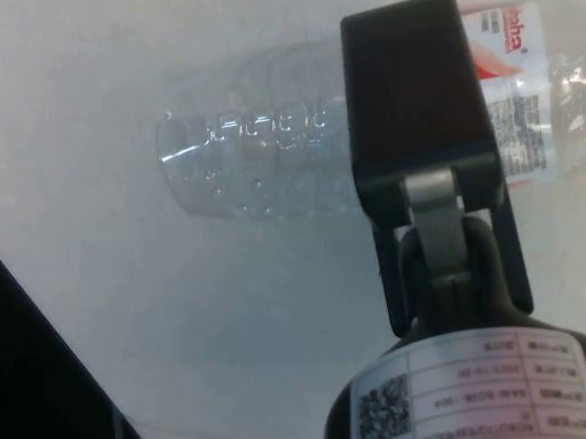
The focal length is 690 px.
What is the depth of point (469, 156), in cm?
16.2
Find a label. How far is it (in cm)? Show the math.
Position in the image: (505, 34)
Edges: (499, 8), (533, 178)
Apparent size = √((533 − 499)² + (178 − 8)²) = 173 px
Actual size ≈ 6.4 cm
Distance from the camera = focal length × actual size ÷ apparent size = 690 × 6.4 ÷ 173 = 25.5 cm
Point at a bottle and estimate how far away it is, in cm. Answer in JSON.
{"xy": [579, 74], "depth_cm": 24.1}
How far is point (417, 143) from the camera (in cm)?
16.5
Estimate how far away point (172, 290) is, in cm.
42.6
